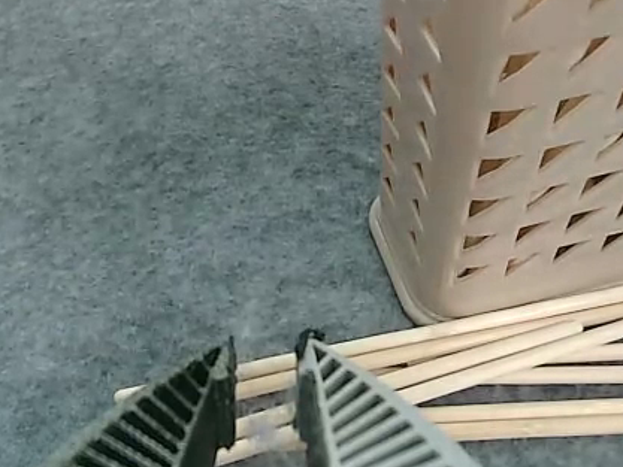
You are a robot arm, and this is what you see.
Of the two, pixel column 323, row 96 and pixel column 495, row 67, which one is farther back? pixel column 323, row 96
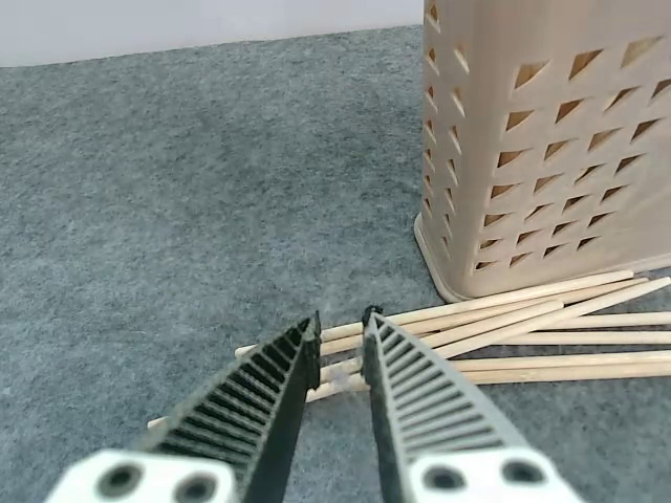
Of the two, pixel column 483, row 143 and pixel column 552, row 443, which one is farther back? pixel column 552, row 443
